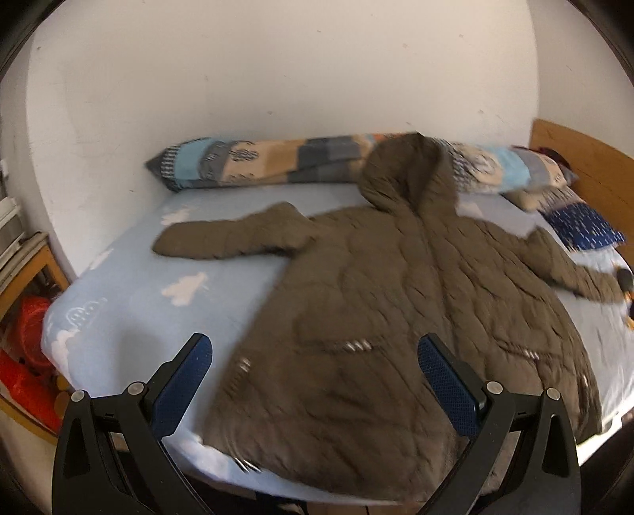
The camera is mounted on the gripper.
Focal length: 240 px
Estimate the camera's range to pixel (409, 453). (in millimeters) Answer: About 178 millimeters.
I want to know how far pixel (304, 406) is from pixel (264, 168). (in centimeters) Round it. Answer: Roughly 79 centimeters.
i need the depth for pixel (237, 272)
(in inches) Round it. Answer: Roughly 19 inches from the viewpoint.
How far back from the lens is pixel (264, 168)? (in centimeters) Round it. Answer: Around 82 centimeters.
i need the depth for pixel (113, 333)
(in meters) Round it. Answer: It's roughly 0.34 meters from the lens.
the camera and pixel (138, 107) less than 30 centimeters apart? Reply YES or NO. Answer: NO
